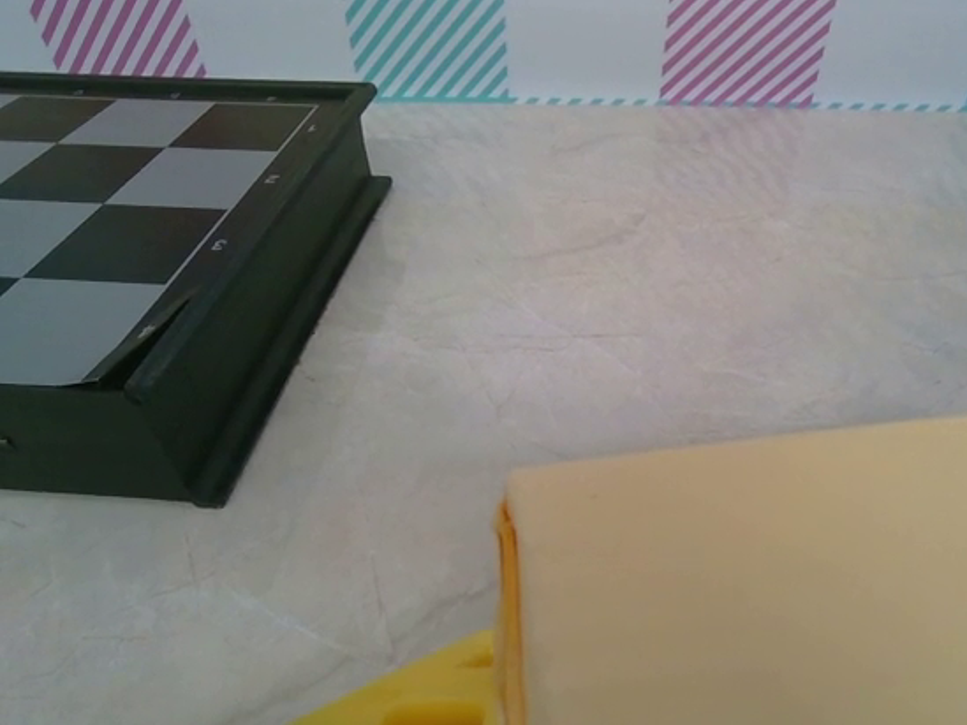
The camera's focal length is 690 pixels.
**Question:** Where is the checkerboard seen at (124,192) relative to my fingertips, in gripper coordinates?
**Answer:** 135 millimetres left, then 39 millimetres up, then 154 millimetres forward

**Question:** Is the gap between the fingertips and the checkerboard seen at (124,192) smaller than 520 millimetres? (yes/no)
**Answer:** Yes

